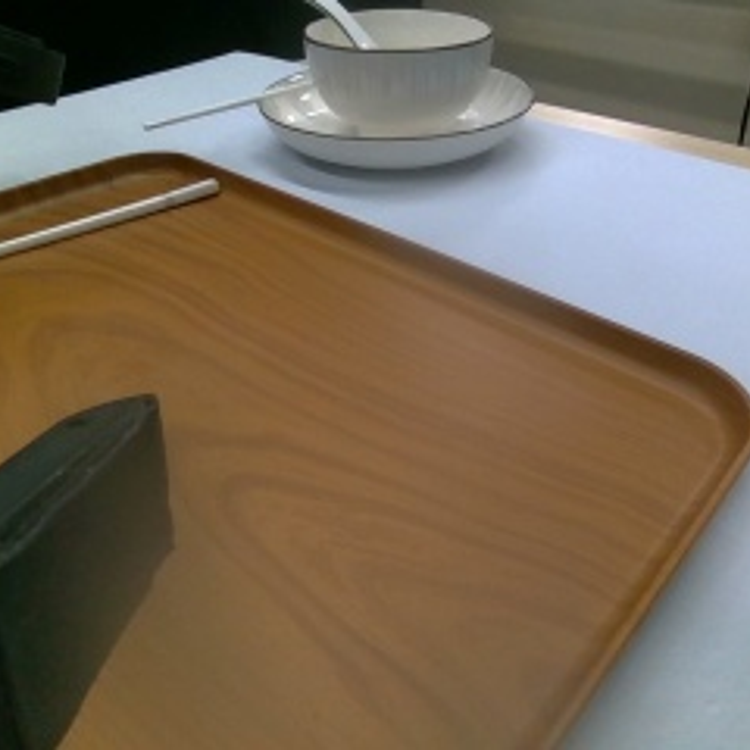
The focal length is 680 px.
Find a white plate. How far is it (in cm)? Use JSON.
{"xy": [479, 129], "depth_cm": 38.4}
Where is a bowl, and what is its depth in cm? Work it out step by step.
Position in the image: (398, 85)
Edges: (310, 70), (489, 70)
Size in the image = 489 − 310 = 179 px
True size ≈ 10.3 cm
Distance from the camera = focal length × true size / size in the image = 680 × 10.3 / 179 = 39.1 cm
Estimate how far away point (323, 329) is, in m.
0.273
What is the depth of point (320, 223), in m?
0.339
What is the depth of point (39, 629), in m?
0.062
